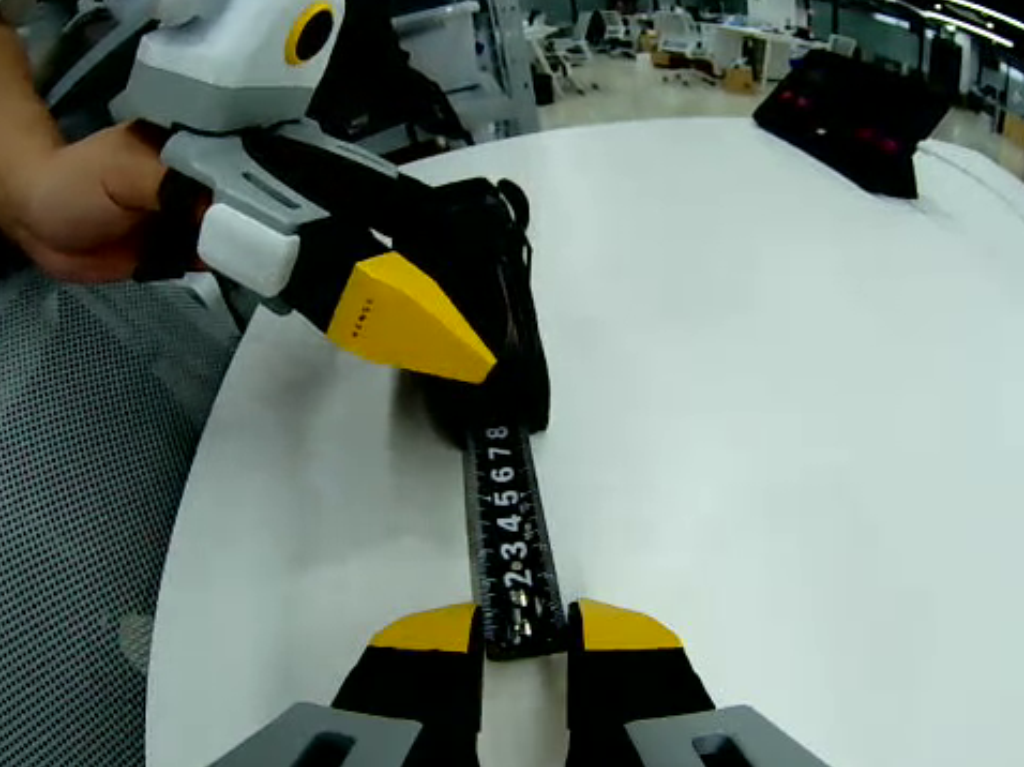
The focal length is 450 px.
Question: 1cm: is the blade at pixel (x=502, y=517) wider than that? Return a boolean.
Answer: true

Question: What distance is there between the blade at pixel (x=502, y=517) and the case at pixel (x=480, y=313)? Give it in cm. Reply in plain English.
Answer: They're about 6.8cm apart.

